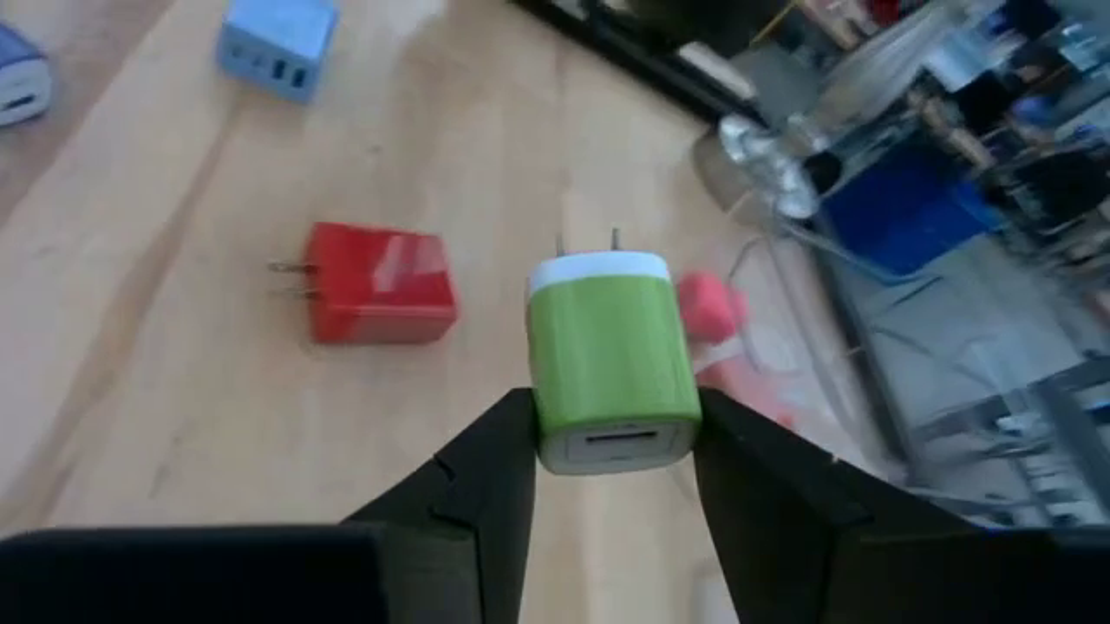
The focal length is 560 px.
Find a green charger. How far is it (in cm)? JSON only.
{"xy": [606, 354], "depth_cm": 9.4}
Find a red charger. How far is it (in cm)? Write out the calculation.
Location: (377, 285)
Opposite edges: (379, 229), (379, 342)
Size in the image = 342 − 229 = 113 px
Actual size ≈ 4.8 cm
Depth = focal length × actual size / size in the image = 560 × 4.8 / 113 = 23.8 cm
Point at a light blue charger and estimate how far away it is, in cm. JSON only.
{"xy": [278, 40], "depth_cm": 26.1}
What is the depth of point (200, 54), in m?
0.27
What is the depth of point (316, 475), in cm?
20.1
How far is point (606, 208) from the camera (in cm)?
39.9
